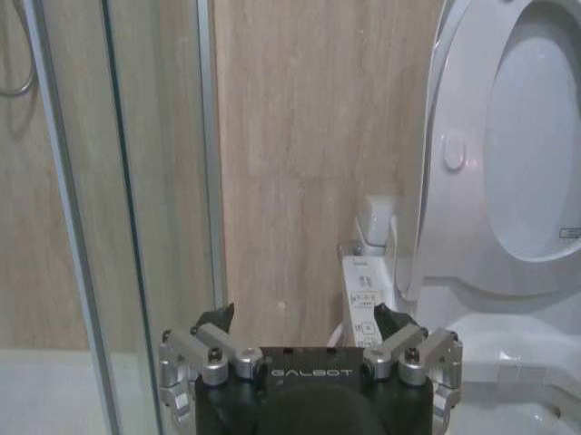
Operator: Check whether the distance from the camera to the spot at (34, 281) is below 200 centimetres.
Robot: Yes.
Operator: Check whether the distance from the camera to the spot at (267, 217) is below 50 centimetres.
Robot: No.
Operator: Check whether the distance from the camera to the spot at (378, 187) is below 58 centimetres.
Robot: No.
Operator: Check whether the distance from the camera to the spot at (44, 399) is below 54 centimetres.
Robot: No.
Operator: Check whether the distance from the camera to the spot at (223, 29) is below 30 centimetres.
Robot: No.
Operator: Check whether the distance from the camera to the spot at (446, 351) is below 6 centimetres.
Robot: No.
